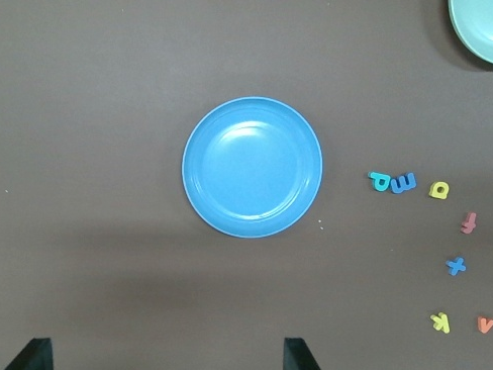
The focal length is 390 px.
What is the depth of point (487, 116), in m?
0.574
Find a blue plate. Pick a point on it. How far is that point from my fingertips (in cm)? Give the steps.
Where the fingertips would meet: at (169, 346), depth ≈ 16.4 cm
Blue plate: at (253, 164), depth ≈ 56.2 cm
Ahead = object depth - fingertip depth = 56.2 - 16.4 = 39.8 cm
Right of the fingertips ≈ 9.5 cm
Down from the fingertips ≈ -11.1 cm
Straight-line distance = sqrt(ahead^2 + right^2 + down^2) = sqrt(39.8^2 + 9.5^2 + (-11.1)^2) = 42.4 cm
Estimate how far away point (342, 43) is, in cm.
55.0
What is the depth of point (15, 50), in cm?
53.3
